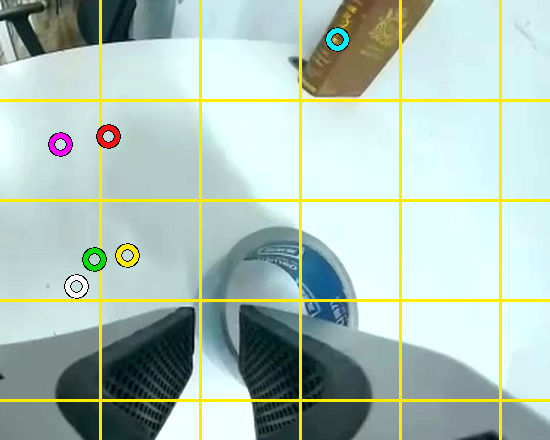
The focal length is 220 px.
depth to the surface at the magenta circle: 12.5 cm
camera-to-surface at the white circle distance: 10.3 cm
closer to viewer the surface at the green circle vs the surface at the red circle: the surface at the green circle
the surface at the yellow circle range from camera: 12.8 cm
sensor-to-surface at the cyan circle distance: 25.4 cm
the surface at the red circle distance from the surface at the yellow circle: 10.7 cm
